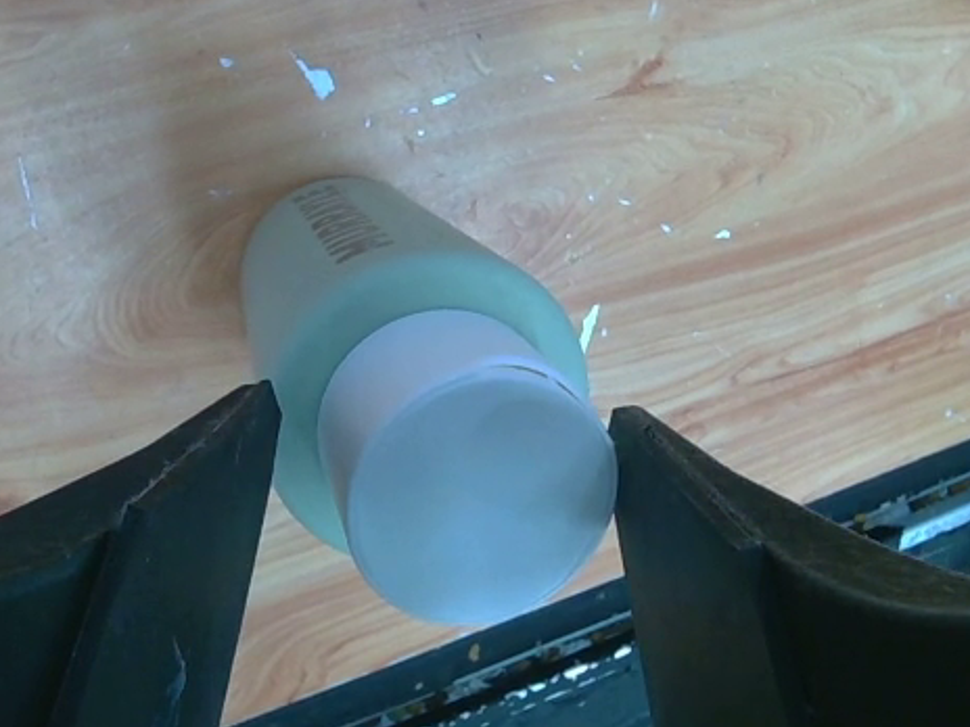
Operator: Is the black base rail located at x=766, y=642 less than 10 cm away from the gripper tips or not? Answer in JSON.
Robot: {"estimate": true}
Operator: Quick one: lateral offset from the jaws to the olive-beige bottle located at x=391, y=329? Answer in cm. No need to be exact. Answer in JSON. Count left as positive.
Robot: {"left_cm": 1}
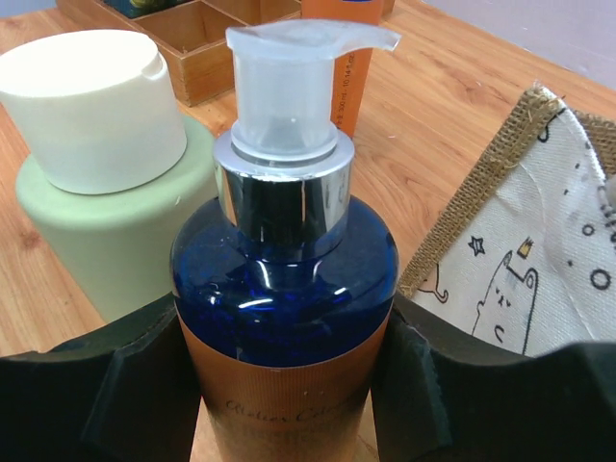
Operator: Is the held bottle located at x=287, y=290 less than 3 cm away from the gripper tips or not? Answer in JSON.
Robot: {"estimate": false}
